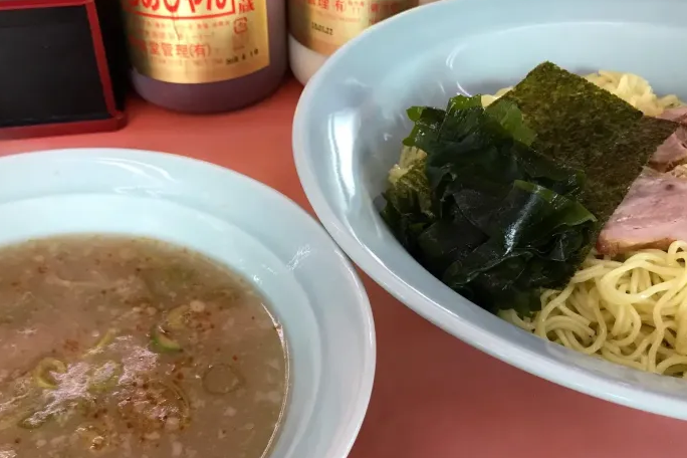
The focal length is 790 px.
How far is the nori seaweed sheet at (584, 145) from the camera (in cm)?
33.1
